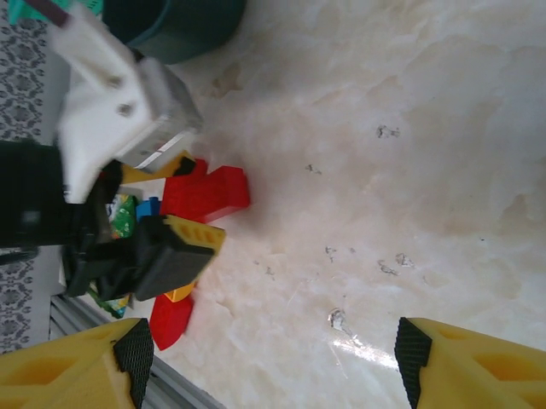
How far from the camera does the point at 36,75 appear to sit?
0.661m

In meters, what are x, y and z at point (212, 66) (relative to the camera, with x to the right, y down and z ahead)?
(-0.056, -0.130, 0.308)

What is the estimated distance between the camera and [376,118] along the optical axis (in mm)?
191

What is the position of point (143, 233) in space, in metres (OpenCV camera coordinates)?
(-0.069, 0.013, 0.179)

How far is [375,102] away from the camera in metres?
0.191

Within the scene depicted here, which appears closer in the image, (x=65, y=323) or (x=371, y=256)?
(x=371, y=256)

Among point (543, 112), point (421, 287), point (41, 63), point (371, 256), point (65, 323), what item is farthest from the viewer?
point (41, 63)

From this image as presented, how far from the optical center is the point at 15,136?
2.104ft

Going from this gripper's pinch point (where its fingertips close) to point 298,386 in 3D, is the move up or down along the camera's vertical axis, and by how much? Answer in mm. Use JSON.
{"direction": "down", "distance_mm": 84}

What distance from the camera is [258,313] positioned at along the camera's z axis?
25.4 centimetres

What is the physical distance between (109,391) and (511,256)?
15.7cm

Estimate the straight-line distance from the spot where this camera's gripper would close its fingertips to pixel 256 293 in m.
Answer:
0.166

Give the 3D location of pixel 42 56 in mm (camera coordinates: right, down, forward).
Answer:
(-464, -305, 667)

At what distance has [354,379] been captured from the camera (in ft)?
0.637

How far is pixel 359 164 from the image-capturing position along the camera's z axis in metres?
0.198

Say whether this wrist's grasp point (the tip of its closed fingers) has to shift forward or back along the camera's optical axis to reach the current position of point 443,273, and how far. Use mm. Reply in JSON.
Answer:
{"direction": "forward", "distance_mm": 70}

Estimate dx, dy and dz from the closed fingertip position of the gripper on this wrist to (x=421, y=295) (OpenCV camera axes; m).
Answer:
(0.075, 0.009, 0.077)

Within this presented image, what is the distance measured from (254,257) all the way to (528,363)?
0.203 metres

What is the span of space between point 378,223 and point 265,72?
14.8 centimetres

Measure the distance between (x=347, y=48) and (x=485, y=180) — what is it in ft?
0.372

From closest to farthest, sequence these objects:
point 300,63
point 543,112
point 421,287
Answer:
point 543,112, point 421,287, point 300,63

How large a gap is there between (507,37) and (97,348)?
19.3cm

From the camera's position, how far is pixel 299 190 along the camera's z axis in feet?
0.751

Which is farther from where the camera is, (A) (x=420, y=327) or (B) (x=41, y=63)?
(B) (x=41, y=63)

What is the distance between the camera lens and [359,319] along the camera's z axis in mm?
193

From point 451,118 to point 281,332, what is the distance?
6.75 inches

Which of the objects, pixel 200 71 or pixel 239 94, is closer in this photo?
pixel 239 94
